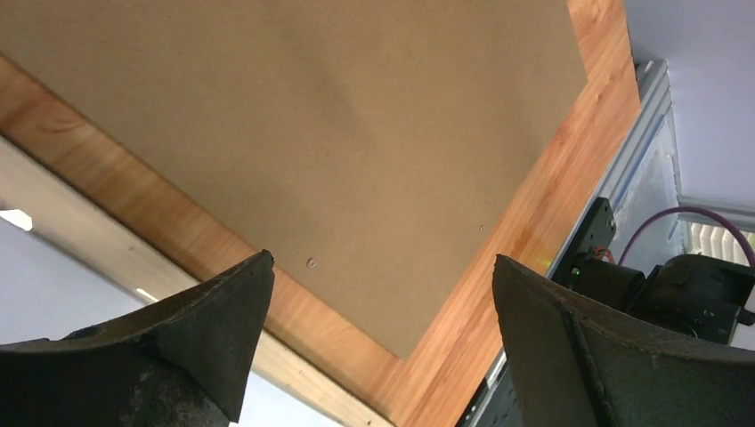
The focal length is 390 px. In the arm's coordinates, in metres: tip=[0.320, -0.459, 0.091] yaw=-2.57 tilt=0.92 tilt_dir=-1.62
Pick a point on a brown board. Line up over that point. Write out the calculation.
Brown board: pixel (347, 119)
Spot straight below the gripper: (298, 229)
Offset right in the picture ~ 0.029 m
Offset up in the picture ~ 0.058 m
Picture right, in the arm's axes = (cos(yaw), sin(yaw)) = (cos(-2.57), sin(-2.57)) = (-0.841, -0.541)
Picture up, in the arm's axes = (-sin(yaw), cos(yaw)) = (0.541, -0.841)
Move = offset right * picture right + offset up * picture up = 0.029 * (-0.841, -0.541) + 0.058 * (0.541, -0.841) = (0.007, -0.064) m
Goal = tip + move = (0.320, -0.459) + (0.007, -0.064) = (0.327, -0.523) m
Distance to move = sqrt(0.007**2 + (-0.064)**2) = 0.064 m
Lined up before the move (within 0.02 m)? 0.064 >= 0.02, so no
